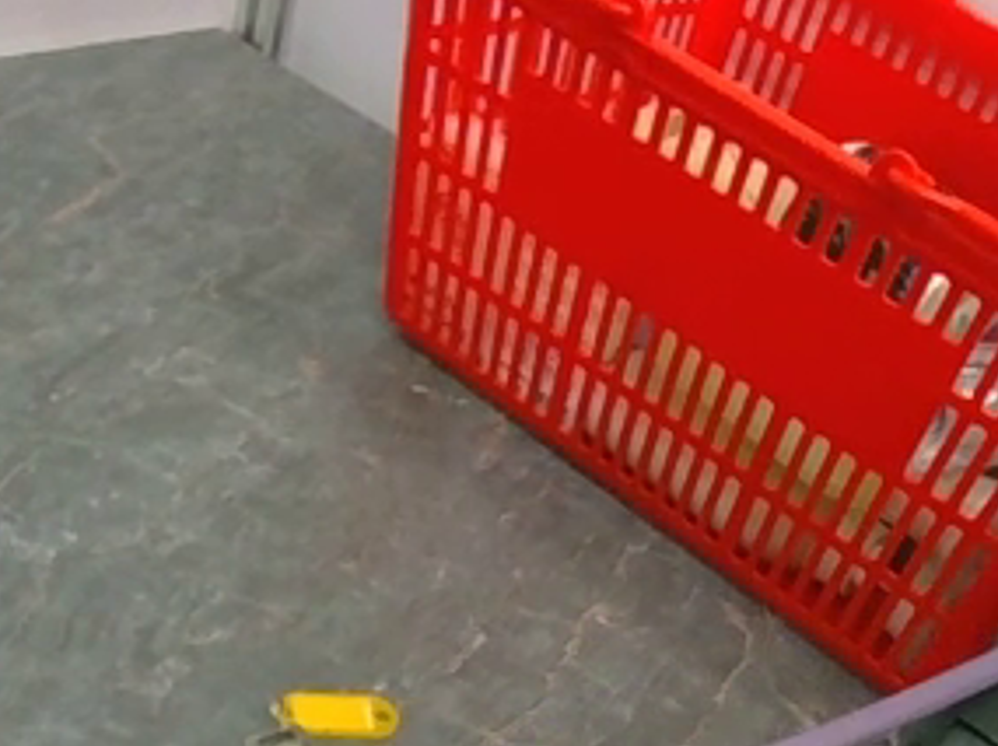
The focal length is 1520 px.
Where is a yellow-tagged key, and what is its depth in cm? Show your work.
Pixel: (348, 716)
Opposite edges: (278, 714), (397, 714)
Size in the image = 397 - 278 = 119 px
Actual size ≈ 4.7 cm
Depth = focal length × actual size / size in the image = 1520 × 4.7 / 119 = 60.0 cm
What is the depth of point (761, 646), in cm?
74.7
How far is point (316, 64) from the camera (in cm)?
113.2
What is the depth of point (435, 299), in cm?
81.1
